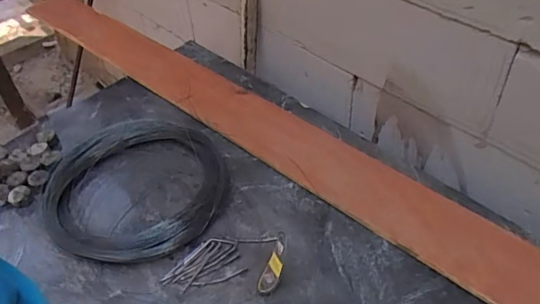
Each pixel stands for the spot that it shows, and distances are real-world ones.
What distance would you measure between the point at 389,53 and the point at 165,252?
542 mm

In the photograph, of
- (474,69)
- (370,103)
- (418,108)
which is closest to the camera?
(474,69)

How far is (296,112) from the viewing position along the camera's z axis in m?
0.96

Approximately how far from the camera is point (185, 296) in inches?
27.22

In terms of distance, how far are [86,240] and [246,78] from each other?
0.47 m

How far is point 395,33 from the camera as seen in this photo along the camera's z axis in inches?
34.74

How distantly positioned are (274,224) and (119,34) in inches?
23.80

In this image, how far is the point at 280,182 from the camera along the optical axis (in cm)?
83.5

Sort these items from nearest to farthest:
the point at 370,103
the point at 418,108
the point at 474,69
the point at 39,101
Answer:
the point at 474,69, the point at 418,108, the point at 370,103, the point at 39,101

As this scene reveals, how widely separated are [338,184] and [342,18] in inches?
13.79

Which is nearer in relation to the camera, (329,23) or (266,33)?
(329,23)

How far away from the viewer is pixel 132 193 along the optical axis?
0.84 m

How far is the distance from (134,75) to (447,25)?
0.63 metres

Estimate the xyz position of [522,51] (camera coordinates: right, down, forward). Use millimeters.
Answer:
(372, -148, 722)

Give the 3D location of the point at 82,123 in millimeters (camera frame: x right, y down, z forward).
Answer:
(-372, -57, 971)

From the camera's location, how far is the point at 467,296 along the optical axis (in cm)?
67.0

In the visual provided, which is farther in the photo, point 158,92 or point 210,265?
point 158,92

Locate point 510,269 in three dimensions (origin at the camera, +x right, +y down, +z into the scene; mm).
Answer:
(332, 163, 677)

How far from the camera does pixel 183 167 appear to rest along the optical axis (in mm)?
866

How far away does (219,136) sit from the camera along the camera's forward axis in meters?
0.91

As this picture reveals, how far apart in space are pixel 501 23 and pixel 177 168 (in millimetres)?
571

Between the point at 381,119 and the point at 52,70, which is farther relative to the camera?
the point at 52,70

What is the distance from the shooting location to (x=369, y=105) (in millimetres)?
1034
